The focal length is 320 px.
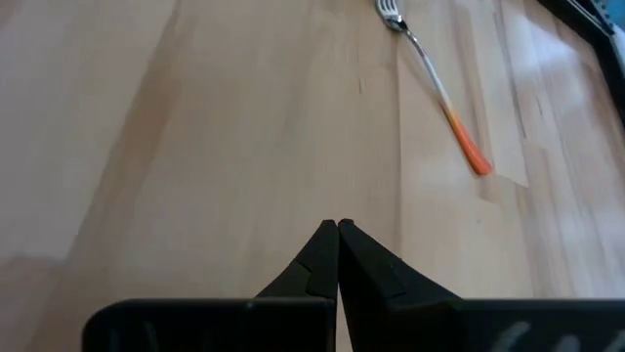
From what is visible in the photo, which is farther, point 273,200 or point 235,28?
point 235,28

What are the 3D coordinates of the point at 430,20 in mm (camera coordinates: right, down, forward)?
(101, -133, 265)

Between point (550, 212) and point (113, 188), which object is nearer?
point (113, 188)

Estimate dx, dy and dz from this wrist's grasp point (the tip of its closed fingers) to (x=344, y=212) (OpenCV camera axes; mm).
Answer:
(6, -2, 47)

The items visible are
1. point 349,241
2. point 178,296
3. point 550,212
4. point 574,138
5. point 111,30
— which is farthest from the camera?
point 574,138

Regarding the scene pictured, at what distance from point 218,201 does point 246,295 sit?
38 millimetres

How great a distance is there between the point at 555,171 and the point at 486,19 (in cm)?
16.7

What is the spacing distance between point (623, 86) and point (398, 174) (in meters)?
0.464

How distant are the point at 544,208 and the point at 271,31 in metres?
0.244

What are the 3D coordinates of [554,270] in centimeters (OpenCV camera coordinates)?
(17.6, 6.7, 22.7)

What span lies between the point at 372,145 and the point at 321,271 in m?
0.124

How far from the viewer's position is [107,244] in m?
0.106

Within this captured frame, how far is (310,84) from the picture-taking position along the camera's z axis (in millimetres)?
175

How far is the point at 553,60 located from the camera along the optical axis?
0.375 meters

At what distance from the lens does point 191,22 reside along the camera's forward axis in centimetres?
15.2

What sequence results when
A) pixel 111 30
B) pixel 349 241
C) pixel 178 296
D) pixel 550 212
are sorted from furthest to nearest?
pixel 550 212, pixel 111 30, pixel 178 296, pixel 349 241

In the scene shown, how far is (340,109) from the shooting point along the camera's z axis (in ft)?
0.588

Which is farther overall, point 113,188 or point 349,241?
point 113,188

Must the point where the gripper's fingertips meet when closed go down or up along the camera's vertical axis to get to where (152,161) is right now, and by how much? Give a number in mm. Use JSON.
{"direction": "up", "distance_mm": 25}

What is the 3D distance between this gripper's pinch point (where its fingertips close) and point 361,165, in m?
0.070

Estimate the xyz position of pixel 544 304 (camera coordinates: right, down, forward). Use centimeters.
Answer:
(2.7, 1.4, 3.6)

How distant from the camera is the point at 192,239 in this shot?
0.119 meters

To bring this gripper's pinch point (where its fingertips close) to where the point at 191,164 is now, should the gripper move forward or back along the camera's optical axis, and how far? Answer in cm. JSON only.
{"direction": "forward", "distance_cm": 1.9}

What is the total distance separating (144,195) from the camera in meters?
0.116

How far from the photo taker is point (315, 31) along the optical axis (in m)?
0.191

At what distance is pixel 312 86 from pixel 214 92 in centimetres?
5.6

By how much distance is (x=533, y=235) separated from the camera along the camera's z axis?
0.230 m
